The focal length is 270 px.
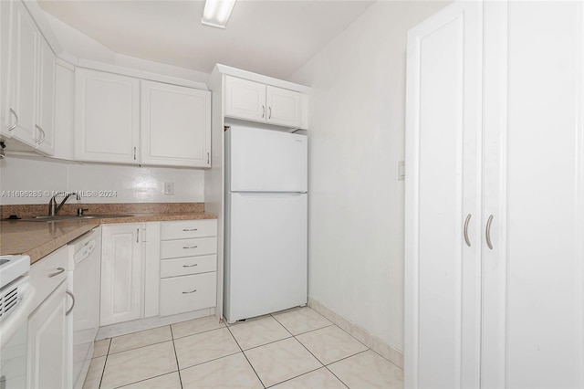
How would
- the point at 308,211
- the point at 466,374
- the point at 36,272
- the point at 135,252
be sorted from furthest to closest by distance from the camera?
the point at 308,211 → the point at 135,252 → the point at 466,374 → the point at 36,272

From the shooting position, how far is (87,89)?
2.29 meters

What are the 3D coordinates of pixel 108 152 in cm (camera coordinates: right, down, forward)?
(-162, -37, 238)

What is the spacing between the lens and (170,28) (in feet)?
7.36

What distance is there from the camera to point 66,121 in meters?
2.21

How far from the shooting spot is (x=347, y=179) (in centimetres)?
224

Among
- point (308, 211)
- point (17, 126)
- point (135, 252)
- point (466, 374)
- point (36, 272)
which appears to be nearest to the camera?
point (36, 272)

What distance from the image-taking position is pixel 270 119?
2.59 meters

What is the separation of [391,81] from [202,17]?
152 centimetres

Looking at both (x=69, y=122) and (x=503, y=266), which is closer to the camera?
(x=503, y=266)

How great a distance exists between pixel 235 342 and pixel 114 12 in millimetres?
2656

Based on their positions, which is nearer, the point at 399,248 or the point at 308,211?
the point at 399,248

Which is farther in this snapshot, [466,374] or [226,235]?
[226,235]

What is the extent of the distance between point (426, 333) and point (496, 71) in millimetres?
1155

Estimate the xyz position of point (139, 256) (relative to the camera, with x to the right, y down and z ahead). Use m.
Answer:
(-1.25, 0.50, 2.21)

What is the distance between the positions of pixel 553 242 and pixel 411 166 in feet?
1.95

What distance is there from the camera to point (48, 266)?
100 centimetres

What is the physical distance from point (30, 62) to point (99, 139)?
78 cm

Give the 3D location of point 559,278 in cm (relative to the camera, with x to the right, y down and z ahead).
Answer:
(88, 28, 89)

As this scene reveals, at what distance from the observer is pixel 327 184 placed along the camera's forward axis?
2486mm

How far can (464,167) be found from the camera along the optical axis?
3.75ft

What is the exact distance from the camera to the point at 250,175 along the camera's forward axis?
7.80 ft

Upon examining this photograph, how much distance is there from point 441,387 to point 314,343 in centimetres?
101
